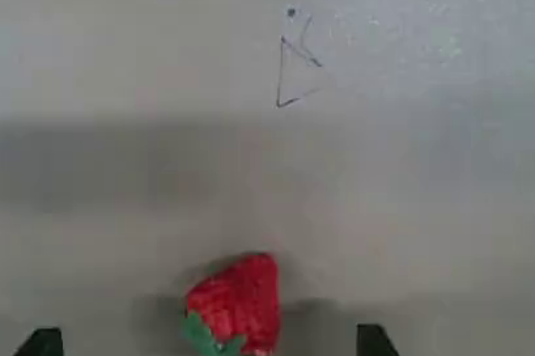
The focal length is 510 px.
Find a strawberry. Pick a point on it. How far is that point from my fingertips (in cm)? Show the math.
Where the fingertips would meet: at (214, 330), depth ≈ 15.6 cm
Strawberry: at (234, 314), depth ≈ 15.2 cm
Forward = object depth − fingertip depth = 15.2 − 15.6 = -0.4 cm
Right of the fingertips ≈ 0.6 cm
Down from the fingertips ≈ -0.6 cm
Straight-line distance = √(forward² + right² + down²) = √((-0.4)² + 0.6² + (-0.6)²) = 0.9 cm
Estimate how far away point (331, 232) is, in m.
0.170
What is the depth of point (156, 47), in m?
0.165
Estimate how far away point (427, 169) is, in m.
0.167
